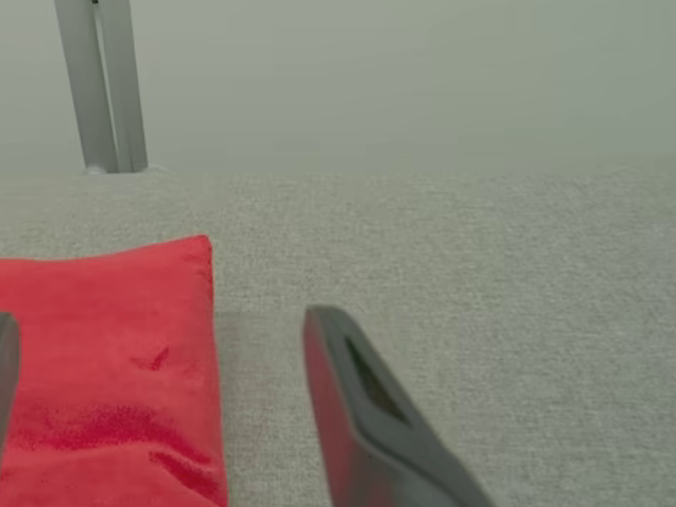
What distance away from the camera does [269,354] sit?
293mm

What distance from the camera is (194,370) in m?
0.236

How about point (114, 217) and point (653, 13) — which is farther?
point (653, 13)

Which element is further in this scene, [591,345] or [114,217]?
[114,217]

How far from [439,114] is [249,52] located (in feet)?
0.672

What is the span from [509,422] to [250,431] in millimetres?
89

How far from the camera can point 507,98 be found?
0.789m

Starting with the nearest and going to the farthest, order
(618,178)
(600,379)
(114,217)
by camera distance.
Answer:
(600,379) < (114,217) < (618,178)

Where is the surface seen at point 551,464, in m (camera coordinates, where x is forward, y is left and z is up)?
(0.256, -0.067, -0.069)

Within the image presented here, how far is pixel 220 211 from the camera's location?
0.409 m

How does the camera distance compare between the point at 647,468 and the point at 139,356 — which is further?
the point at 647,468

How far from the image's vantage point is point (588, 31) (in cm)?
76.4

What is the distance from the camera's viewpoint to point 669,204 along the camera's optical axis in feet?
1.426

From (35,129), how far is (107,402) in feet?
2.081

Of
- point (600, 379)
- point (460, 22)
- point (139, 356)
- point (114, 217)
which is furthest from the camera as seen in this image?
point (460, 22)

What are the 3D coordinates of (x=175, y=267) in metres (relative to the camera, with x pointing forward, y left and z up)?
(0.267, 0.060, -0.006)

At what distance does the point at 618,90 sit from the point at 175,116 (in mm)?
436

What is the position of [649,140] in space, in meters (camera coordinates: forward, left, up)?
(0.825, -0.301, 0.112)

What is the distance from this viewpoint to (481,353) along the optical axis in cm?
30.4

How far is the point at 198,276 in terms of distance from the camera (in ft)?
0.884

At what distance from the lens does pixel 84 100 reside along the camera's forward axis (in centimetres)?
75.1

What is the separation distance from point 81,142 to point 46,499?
64.9cm

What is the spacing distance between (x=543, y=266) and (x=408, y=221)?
70mm
